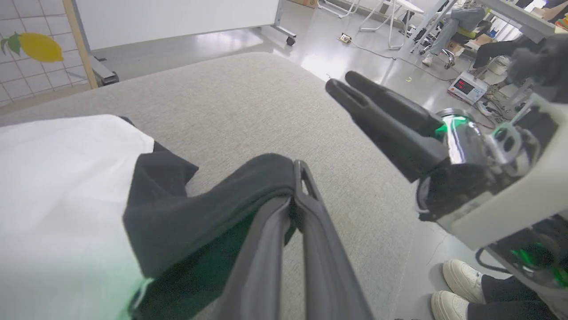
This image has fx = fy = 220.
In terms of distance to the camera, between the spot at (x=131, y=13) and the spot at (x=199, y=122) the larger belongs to the spot at (x=131, y=13).
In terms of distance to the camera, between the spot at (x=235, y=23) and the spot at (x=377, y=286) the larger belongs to the spot at (x=235, y=23).
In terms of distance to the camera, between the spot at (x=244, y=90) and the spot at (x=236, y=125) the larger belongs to the spot at (x=244, y=90).
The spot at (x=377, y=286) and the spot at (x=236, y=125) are 28.2 cm apart.
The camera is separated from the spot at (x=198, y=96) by 36.9 cm.
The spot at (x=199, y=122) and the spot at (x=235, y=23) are 116.4 cm apart.
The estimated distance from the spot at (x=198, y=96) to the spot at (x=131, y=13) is 73.8 cm.
